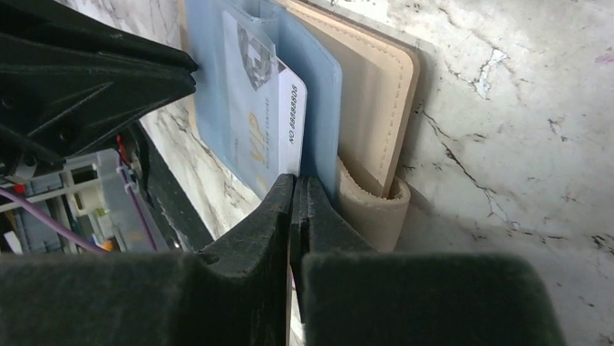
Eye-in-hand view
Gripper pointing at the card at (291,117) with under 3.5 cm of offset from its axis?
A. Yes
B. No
A.
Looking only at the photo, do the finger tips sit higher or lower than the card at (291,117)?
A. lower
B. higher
A.
